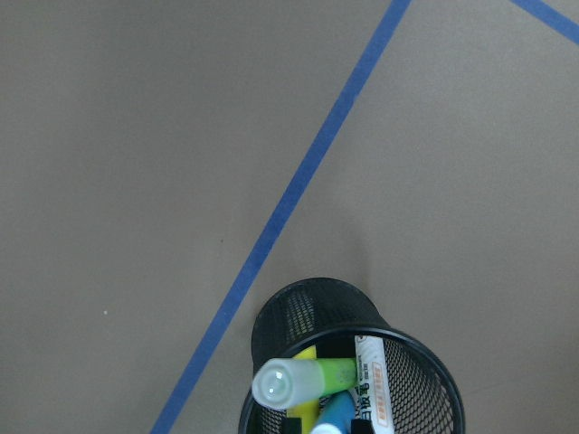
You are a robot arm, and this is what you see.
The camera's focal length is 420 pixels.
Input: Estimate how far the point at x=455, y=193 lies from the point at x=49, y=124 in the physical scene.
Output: Somewhere around 24.1 centimetres.
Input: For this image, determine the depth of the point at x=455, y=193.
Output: The point at x=455, y=193 sits about 25.6 centimetres away.
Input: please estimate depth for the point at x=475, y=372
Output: Roughly 26.5 centimetres.
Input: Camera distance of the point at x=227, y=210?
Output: The camera is 24.6 centimetres from the point at x=227, y=210.
